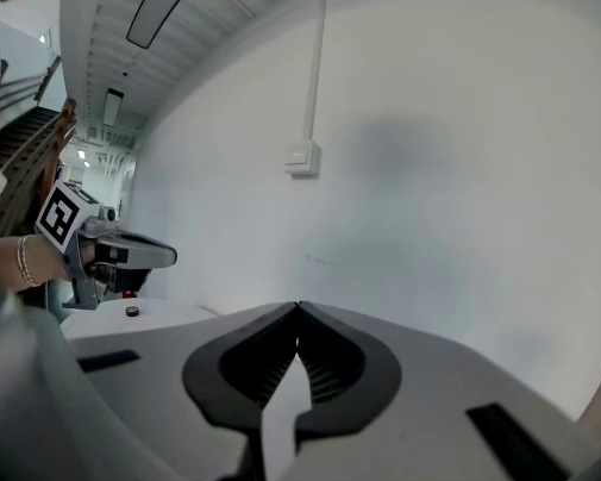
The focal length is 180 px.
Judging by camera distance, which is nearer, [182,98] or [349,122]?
[349,122]

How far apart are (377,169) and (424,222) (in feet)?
0.512

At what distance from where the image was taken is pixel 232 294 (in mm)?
646

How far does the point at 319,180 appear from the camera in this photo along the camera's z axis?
0.455 m

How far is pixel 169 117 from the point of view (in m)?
1.258

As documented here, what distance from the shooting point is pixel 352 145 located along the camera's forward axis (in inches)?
15.86

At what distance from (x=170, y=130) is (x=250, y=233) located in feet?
4.691

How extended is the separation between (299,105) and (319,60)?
0.201 metres

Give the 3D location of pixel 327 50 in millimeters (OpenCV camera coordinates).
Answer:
(97, -655, 420)

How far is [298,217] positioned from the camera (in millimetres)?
492

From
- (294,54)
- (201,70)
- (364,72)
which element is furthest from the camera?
(201,70)

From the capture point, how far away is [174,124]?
3.731ft

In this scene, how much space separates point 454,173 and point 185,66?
233.1cm

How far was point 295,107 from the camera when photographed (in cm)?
49.2

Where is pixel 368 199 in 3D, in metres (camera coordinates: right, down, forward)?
(0.156, -0.092, 0.389)

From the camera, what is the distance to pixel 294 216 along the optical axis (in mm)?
498

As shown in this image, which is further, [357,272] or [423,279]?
[357,272]

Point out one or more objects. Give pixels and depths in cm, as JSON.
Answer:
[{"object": "wall switch", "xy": [301, 161], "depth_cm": 43.4}]
